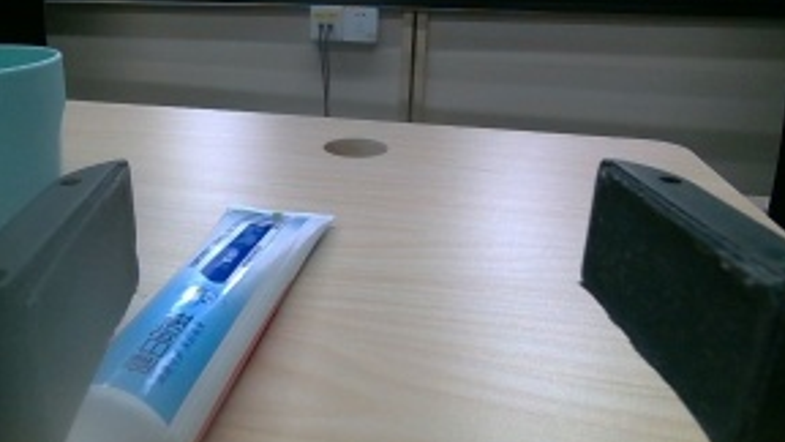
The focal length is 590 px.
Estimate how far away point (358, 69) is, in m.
1.50
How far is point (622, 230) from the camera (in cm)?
8.3
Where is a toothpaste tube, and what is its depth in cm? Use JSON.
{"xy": [175, 356], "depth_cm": 16.3}
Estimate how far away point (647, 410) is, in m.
0.19
